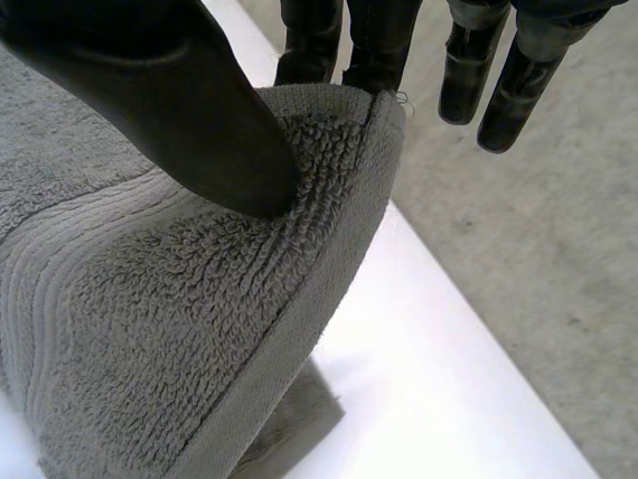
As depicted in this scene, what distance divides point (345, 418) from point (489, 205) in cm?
40.6

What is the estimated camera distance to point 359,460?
1.307 ft

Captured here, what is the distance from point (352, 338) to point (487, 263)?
0.295 metres

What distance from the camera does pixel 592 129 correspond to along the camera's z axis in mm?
582

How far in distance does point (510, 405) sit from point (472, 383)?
0.068 m

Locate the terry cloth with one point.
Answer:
(194, 308)

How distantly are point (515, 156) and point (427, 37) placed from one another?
0.818 feet

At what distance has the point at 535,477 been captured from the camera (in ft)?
1.668

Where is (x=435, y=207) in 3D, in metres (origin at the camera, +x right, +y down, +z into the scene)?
(0.191, -0.052, 0.719)

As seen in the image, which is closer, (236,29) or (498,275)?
(498,275)

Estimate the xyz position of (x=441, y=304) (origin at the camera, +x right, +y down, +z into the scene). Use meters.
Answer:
(0.177, 0.094, 0.632)

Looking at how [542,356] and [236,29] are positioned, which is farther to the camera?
[236,29]

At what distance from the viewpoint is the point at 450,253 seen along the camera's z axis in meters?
0.705

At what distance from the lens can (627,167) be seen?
559 mm

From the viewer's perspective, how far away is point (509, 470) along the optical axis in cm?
49.3

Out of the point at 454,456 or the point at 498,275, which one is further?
the point at 498,275

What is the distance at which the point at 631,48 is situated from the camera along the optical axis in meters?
0.554

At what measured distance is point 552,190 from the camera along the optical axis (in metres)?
0.613
